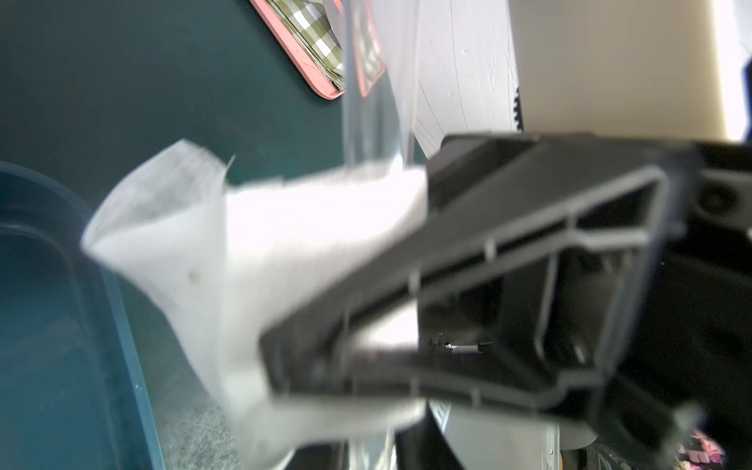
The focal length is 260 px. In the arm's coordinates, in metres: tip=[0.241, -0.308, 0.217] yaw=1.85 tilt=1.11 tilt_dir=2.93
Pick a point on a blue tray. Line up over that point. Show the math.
Blue tray: at (76, 420)
Spot straight below the gripper: (209, 366)
Error right in the picture ≈ -0.073 m
Error up in the picture ≈ -0.028 m
Picture right, in the arm's axes = (cos(yaw), sin(yaw)) = (cos(1.85), sin(1.85)) = (-0.276, 0.961)
Picture up, in the arm's axes = (-sin(yaw), cos(yaw)) = (-0.961, -0.276)
Move = error right × picture right + error up × picture up = -0.073 × (-0.276, 0.961) + (-0.028) × (-0.961, -0.276) = (0.047, -0.062) m
New position = tip + move = (0.241, -0.308) + (0.047, -0.062) = (0.288, -0.370) m
Length of the move = √(0.047² + (-0.062)²) = 0.078 m
Lined up already (within 0.02 m)? 0.078 ≥ 0.02, so no
